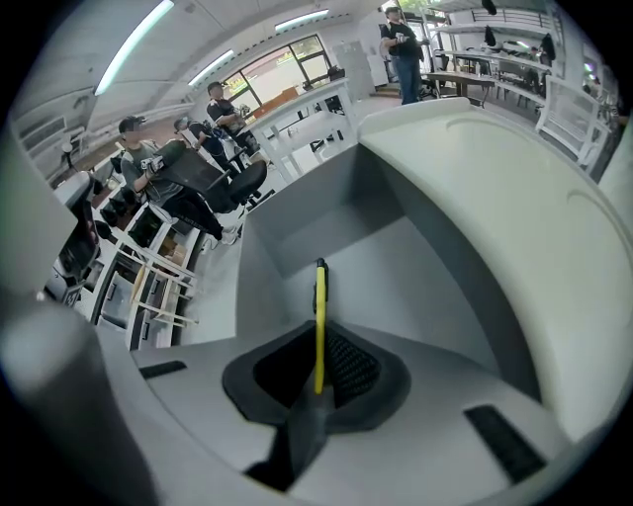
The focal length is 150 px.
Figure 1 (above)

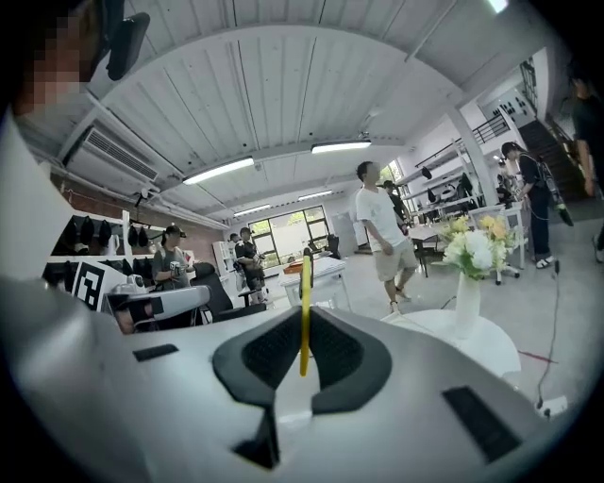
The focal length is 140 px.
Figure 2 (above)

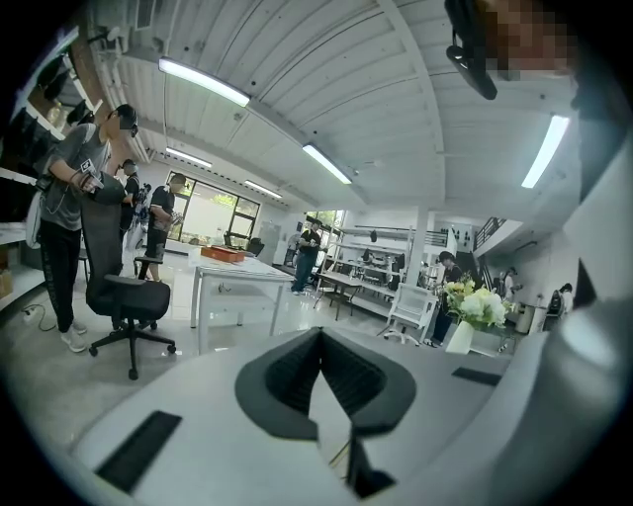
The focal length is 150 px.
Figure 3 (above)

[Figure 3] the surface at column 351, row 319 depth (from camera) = 2.51 m
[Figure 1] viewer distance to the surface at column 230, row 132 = 1.64 m
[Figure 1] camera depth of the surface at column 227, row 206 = 1.11 m
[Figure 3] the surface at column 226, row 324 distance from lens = 1.43 m
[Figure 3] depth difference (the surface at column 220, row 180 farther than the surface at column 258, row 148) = 1.46 m
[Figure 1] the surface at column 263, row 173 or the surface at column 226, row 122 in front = The surface at column 263, row 173
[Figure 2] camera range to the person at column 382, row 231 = 1.24 m
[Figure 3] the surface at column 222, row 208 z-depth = 4.44 m
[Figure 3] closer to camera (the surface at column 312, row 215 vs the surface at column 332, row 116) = The surface at column 332, row 116
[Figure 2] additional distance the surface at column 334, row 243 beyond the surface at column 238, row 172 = 0.91 m
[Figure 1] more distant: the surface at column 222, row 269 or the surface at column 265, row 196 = The surface at column 265, row 196
